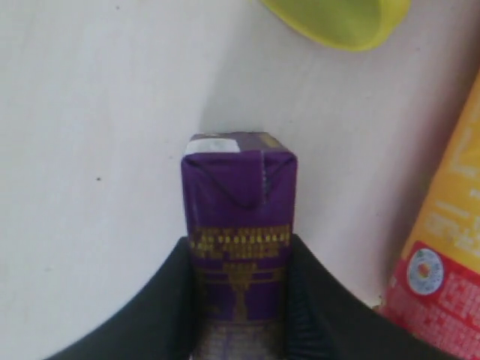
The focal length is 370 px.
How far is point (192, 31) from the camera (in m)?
0.136
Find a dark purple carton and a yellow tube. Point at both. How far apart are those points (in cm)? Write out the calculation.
Dark purple carton: pixel (240, 191), depth ~ 9.0 cm
Yellow tube: pixel (443, 262), depth ~ 10.5 cm
Difference across the image ~ 6.1 cm
Depth difference = 10.5 - 9.0 = 1.5 cm
Total distance = sqrt(difference across the image**2 + depth difference**2) = sqrt(6.1**2 + 1.5**2) = 6.3 cm
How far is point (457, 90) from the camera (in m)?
0.155
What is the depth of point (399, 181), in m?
0.158
